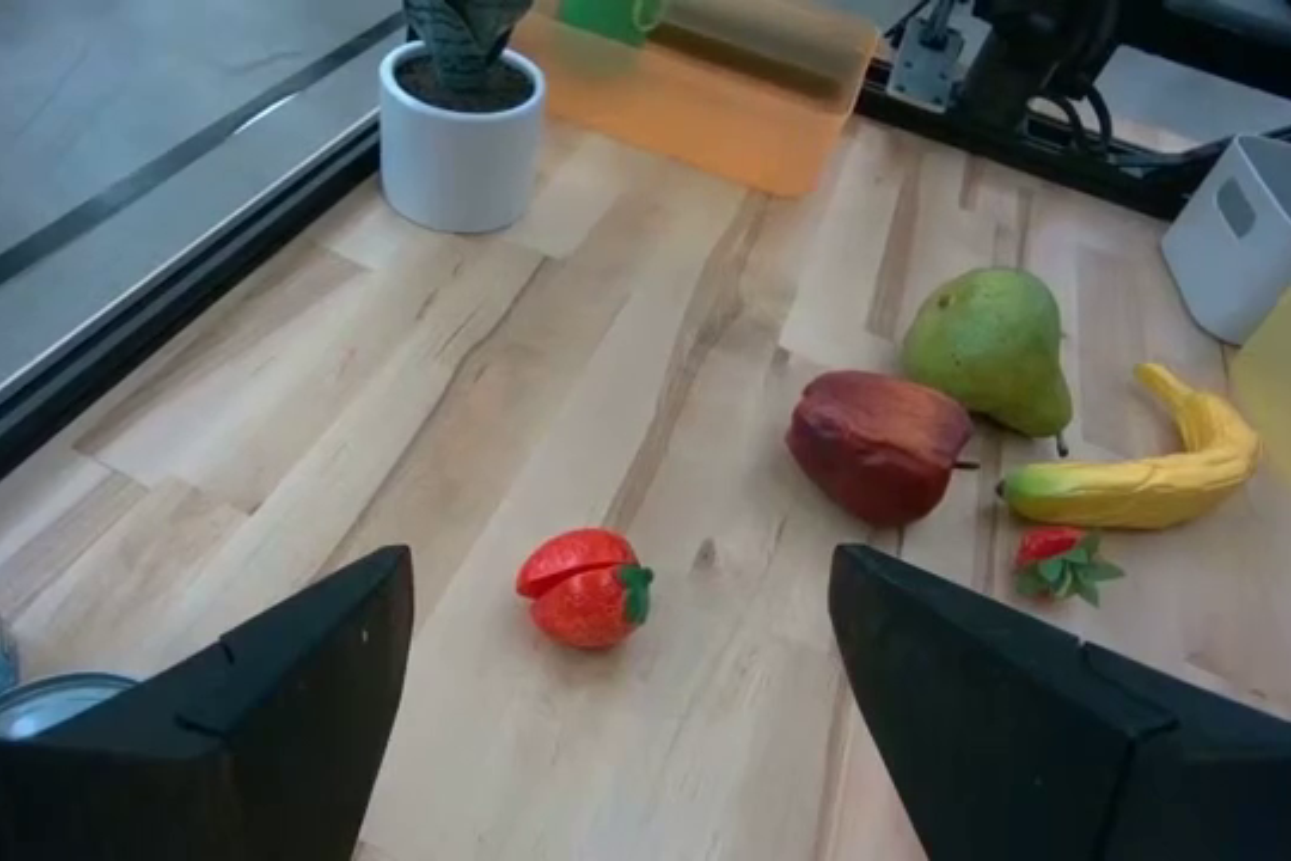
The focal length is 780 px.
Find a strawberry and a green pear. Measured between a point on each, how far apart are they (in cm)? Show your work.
Strawberry: pixel (1057, 563), depth: about 33.8 cm
Green pear: pixel (983, 338), depth: about 38.7 cm
Gap across the image: about 10.5 cm
Depth gap = 38.7 - 33.8 = 4.9 cm
Total distance = sqrt(gap across the image^2 + depth gap^2) = sqrt(10.5^2 + 4.9^2) = 11.6 cm
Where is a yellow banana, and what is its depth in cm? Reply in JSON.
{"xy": [1136, 493], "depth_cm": 36.9}
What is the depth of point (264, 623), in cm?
7.9
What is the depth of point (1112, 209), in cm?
60.6
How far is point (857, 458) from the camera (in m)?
0.340
